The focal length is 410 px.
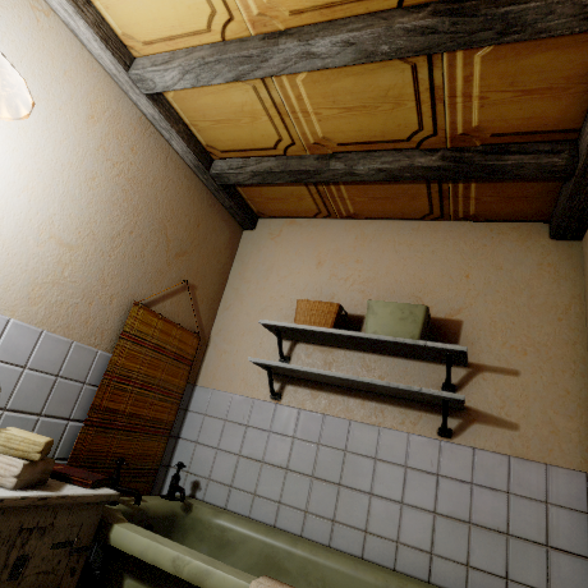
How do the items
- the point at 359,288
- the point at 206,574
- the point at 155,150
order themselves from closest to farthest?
the point at 206,574
the point at 155,150
the point at 359,288

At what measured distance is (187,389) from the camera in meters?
3.04

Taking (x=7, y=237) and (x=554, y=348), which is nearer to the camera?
(x=7, y=237)

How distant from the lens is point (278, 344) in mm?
2837

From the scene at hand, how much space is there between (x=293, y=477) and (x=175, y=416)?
0.91 metres

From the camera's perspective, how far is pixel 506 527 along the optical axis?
218 cm

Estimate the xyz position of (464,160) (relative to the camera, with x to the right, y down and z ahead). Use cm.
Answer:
(92, -73, 216)

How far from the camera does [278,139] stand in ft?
8.16

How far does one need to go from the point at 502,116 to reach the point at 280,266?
1.85 m

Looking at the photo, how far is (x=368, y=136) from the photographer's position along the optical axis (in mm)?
2276

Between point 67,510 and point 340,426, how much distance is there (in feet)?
5.02

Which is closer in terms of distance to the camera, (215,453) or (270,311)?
(215,453)

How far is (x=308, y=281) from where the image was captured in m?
3.11

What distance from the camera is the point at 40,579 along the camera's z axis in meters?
1.59

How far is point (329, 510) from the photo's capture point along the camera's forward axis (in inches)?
98.1

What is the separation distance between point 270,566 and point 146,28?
9.45 ft

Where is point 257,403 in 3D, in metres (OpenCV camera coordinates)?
(-0.25, 0.74, 2.89)

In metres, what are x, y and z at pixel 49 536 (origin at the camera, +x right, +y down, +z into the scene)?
(-0.91, 0.89, 1.60)

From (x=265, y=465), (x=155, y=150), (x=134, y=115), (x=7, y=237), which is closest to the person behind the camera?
(x=7, y=237)

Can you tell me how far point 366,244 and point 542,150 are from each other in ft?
4.30

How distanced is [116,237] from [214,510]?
5.64 feet

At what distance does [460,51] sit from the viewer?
1.67 metres

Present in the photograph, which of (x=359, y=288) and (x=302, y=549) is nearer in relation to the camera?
(x=302, y=549)
